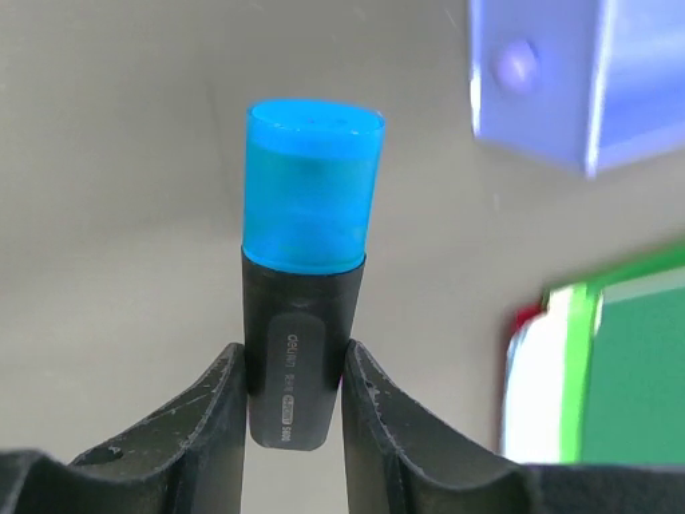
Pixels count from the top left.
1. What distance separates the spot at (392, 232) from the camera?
28.0 cm
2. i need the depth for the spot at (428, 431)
8.5 cm
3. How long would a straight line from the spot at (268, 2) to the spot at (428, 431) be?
19.3 cm
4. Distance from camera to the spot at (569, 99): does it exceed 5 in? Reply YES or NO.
YES
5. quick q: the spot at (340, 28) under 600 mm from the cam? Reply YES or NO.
YES
